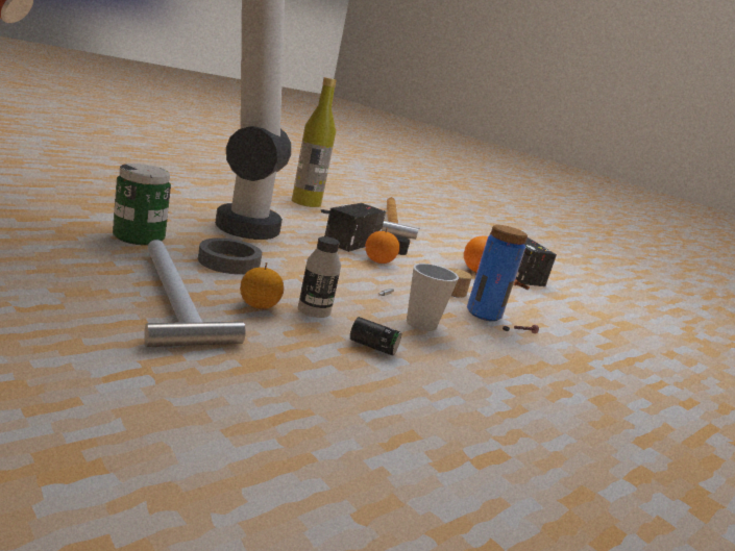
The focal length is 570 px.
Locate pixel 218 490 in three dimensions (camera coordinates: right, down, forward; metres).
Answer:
(-0.120, 0.172, 0.460)

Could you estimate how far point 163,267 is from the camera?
795mm

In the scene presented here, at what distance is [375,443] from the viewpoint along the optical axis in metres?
0.567

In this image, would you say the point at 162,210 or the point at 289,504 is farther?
the point at 162,210

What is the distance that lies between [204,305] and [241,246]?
0.710 feet

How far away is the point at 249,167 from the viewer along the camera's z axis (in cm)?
102.7

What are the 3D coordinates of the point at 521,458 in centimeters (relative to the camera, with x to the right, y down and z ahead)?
(15.9, 18.9, 59.9)

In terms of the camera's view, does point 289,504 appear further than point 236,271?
No

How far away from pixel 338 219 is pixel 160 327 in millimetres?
547

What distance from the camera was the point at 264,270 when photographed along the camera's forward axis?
2.556ft

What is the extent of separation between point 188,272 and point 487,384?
461mm

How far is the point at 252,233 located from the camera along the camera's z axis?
106.1 centimetres

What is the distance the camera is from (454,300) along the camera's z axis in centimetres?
100.0

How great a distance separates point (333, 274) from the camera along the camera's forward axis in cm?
79.2

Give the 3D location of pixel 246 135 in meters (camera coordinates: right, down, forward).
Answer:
(-0.214, -0.248, 1.010)

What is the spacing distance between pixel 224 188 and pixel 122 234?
19.96 inches

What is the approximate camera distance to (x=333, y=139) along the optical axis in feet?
4.462

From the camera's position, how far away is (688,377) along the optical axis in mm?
909

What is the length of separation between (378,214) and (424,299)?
0.392 m

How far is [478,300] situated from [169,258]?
483 mm
